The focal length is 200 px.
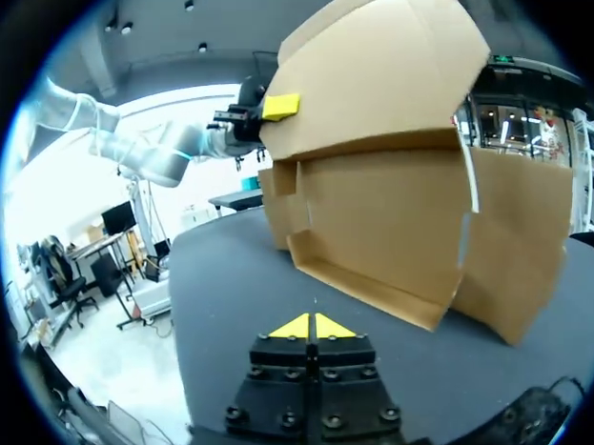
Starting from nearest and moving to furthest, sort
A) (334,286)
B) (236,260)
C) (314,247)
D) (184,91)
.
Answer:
(334,286) < (314,247) < (236,260) < (184,91)

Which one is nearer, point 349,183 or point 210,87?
point 349,183

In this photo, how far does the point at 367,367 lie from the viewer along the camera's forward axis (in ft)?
0.191

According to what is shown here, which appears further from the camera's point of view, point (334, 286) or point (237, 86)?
point (237, 86)

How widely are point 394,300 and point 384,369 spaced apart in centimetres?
7.5

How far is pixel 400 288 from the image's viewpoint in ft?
0.555

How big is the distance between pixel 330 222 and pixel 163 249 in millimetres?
1917

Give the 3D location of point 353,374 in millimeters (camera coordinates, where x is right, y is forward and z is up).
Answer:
(20, 56, -57)

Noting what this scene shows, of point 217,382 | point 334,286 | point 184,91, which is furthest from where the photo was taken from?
point 184,91

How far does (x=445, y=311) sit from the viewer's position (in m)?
0.122

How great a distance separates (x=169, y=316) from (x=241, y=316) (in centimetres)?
166.9

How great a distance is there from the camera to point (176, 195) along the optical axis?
8.317ft

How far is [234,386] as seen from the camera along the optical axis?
0.101 m

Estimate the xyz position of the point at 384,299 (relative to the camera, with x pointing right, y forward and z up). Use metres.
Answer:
(0.083, 0.166, -0.073)

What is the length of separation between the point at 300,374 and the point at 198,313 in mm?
178

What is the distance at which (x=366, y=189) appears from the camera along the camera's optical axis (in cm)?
17.1

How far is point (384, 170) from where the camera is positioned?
0.491 ft

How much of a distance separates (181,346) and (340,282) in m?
0.183

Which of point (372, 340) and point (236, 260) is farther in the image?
point (236, 260)

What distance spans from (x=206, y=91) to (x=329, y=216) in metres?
3.239

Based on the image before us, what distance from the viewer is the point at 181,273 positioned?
29.7 cm

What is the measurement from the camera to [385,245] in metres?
0.171

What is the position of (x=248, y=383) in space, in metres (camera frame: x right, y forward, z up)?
(-0.019, 0.054, -0.058)
